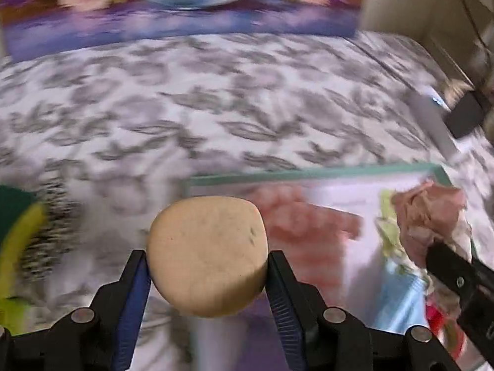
Which direction on screen, down or up, brings the floral cloth near (119, 122) to the round beige sponge?
down
To put the floral cloth near (119, 122) where the round beige sponge is, should it go right or left in the photo?
right
If the fingers spread to 3 cm, is the round beige sponge narrow enough for them?
No
If the floral cloth near (119, 122) stays put, does the round beige sponge need a nudge closer to the camera or farther from the camera to meet it?
farther
